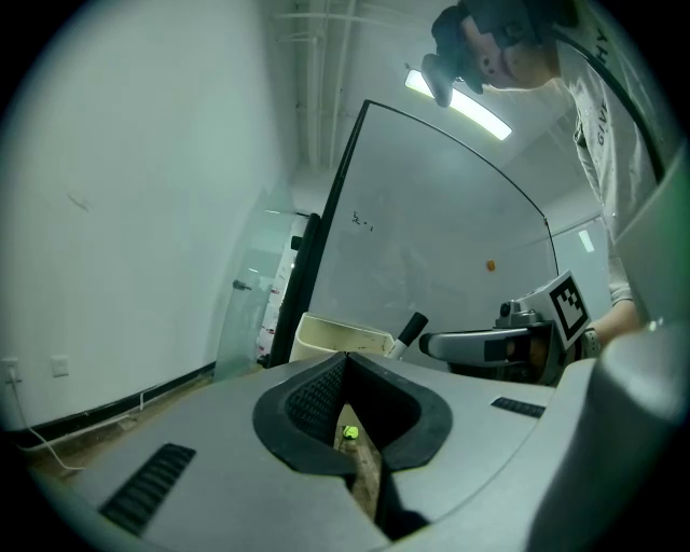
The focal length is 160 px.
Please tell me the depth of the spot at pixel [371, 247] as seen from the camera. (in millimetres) 306 millimetres
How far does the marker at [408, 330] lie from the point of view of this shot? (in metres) 0.174 metres
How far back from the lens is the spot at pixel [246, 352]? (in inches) 76.2 inches
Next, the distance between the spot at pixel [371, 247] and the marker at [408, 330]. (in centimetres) 17.7 centimetres
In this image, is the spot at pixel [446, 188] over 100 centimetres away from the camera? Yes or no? no
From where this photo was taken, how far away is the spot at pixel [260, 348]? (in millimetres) 2213 millimetres
